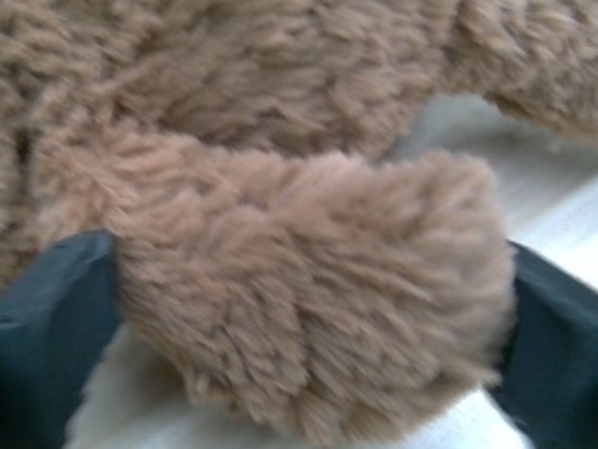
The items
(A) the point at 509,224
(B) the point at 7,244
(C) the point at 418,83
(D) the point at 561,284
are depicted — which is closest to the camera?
(D) the point at 561,284

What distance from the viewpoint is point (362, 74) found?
13.1cm

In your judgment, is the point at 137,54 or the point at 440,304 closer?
the point at 440,304

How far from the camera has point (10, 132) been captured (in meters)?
0.107

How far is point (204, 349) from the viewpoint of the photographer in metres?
0.090

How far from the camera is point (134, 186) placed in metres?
0.100

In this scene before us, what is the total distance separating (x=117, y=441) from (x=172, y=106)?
88mm

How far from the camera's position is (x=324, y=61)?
12.7cm

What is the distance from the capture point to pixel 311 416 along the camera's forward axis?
0.088m

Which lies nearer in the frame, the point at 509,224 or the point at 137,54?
the point at 137,54

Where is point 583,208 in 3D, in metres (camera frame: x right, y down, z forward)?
(0.098, -0.005, 0.181)

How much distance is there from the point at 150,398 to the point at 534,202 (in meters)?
0.145

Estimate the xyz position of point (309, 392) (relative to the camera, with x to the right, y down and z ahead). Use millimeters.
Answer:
(2, 30, 87)

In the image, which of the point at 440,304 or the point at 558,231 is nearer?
the point at 440,304

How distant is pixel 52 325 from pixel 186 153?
0.153 feet

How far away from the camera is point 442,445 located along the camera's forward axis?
130mm

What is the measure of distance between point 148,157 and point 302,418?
0.061 meters

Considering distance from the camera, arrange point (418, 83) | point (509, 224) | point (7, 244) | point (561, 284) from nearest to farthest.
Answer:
point (561, 284) < point (7, 244) < point (418, 83) < point (509, 224)

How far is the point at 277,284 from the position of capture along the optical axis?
86 mm

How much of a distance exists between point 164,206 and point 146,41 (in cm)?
4.5

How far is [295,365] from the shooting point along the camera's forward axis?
85mm

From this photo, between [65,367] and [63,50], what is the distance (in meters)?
0.074

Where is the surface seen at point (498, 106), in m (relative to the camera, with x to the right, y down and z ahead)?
(0.067, -0.040, 0.174)
